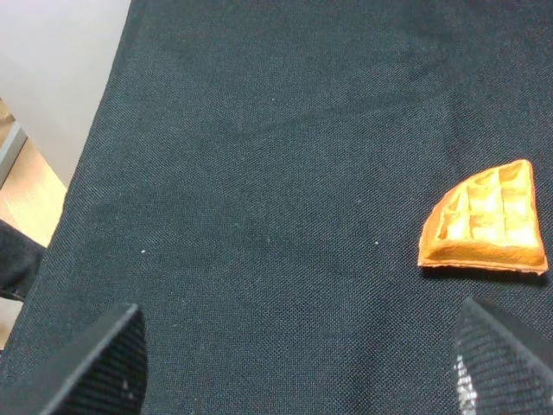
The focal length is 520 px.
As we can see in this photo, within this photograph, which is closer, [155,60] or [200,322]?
[200,322]

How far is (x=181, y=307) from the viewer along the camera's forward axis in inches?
14.67

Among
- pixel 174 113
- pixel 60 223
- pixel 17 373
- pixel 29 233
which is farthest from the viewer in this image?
pixel 29 233

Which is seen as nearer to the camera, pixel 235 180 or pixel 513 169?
pixel 513 169

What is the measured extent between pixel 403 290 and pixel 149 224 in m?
0.197

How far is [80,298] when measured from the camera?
14.87 inches

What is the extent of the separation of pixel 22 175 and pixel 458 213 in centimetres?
133.7

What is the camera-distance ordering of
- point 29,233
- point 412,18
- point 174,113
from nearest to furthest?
point 174,113 → point 412,18 → point 29,233

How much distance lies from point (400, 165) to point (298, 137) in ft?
0.290

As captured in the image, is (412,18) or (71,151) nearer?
(412,18)

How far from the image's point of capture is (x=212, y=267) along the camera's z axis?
1.271 feet

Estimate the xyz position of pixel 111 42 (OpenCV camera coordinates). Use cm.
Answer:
(-26.3, -25.9, 81.8)

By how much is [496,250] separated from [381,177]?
10.7 centimetres

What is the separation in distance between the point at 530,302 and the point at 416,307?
78 millimetres

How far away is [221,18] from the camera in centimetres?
52.6

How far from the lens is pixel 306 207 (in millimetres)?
411

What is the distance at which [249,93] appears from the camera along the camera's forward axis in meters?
0.474

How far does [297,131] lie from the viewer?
45.0 cm

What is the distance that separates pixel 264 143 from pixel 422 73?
0.530ft

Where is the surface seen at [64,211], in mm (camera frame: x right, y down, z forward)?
(-171, 1, 417)

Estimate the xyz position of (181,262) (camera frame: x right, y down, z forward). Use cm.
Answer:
(-7.5, 3.9, 39.0)

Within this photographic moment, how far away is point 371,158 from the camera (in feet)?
1.421

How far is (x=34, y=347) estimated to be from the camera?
1.186 ft
